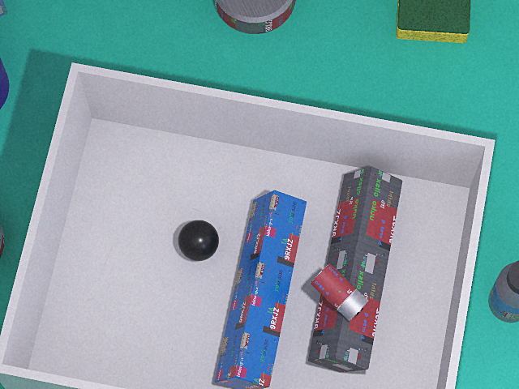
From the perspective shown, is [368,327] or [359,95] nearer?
[368,327]

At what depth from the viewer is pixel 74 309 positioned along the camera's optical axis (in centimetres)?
147.9

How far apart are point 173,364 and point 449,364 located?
0.908 ft

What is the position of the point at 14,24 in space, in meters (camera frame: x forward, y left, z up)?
(1.581, 0.253, 0.175)

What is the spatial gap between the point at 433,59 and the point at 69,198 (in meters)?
0.40

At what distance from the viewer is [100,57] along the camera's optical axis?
1.57 metres

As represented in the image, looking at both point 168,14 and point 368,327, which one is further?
point 168,14

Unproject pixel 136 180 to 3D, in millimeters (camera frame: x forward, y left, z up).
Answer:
(1522, 122, 14)

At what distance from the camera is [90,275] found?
4.889 feet

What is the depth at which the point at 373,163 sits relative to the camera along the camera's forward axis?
150.4cm

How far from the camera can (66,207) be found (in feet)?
4.91

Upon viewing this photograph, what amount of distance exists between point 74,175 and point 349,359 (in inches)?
12.97

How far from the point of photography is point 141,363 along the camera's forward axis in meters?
1.46

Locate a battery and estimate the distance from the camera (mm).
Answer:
(339, 292), 1396 mm

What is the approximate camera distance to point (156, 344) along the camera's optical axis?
1.47 metres

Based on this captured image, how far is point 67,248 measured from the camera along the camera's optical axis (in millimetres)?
1499

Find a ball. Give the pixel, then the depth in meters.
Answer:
(198, 240), 1.460 meters

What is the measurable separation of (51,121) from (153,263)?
185 millimetres
